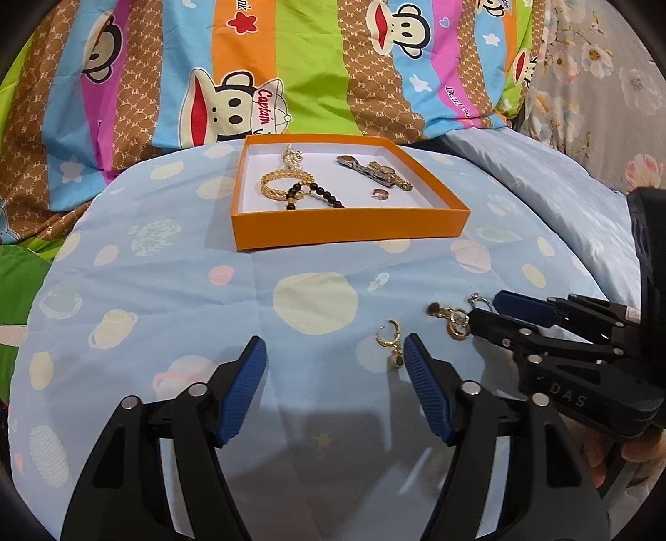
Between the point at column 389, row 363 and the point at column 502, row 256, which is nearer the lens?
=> point at column 389, row 363
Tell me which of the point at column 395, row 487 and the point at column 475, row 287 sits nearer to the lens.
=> point at column 395, row 487
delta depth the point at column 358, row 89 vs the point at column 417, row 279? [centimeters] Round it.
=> 26
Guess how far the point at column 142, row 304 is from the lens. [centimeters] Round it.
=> 14
